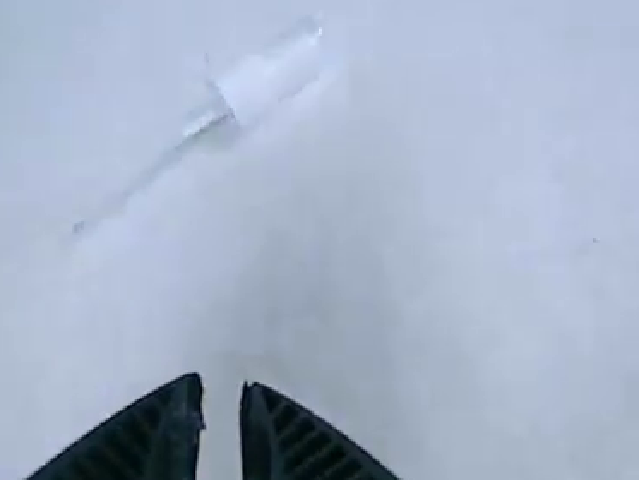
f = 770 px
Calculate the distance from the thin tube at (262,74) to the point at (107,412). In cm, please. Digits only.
13.8

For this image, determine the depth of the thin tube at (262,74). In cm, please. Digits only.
29.6

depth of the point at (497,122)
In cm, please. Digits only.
25.7

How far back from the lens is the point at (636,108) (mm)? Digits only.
246

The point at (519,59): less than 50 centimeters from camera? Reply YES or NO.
YES

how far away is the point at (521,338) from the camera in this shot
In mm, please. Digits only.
216

